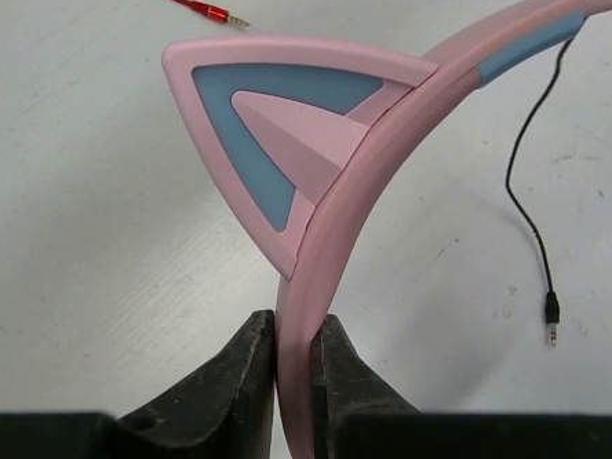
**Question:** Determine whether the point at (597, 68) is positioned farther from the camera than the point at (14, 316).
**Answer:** Yes

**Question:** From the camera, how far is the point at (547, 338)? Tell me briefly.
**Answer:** About 33.9 cm.

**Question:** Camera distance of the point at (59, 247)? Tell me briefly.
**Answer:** Maybe 30.2 cm.

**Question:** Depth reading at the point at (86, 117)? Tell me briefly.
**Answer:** Roughly 32.3 cm from the viewpoint.

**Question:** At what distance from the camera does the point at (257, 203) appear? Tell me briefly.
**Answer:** 11.7 cm or so.

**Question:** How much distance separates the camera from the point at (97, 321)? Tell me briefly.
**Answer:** It's roughly 29.5 cm from the lens.

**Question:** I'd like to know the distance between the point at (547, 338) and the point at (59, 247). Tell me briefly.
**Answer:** Approximately 30.0 cm.

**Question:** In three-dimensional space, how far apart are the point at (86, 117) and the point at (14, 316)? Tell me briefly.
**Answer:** About 12.0 cm apart.

